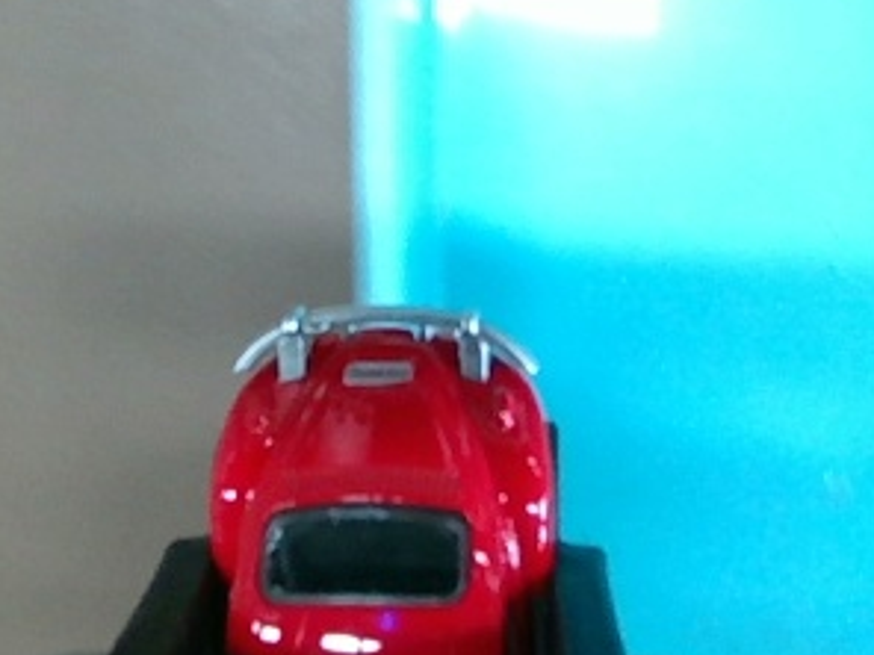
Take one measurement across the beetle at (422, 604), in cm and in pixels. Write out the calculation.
Physical span ≈ 3.9 cm
Opposite edges: (224, 611), (552, 601)
Span in the image = √((552 − 224)² + (611 − 601)²) = 328 px
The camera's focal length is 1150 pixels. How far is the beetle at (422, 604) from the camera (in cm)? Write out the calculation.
Distance = focal length × physical span ÷ span in the image = 1150 × 3.9 ÷ 328 = 13.7 cm
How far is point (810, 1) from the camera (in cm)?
30.6
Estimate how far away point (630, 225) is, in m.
0.311
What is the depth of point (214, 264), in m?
0.313
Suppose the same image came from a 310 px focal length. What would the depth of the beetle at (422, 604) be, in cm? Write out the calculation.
Distance = focal length × physical span ÷ span in the image = 310 × 3.9 ÷ 328 = 3.7 cm
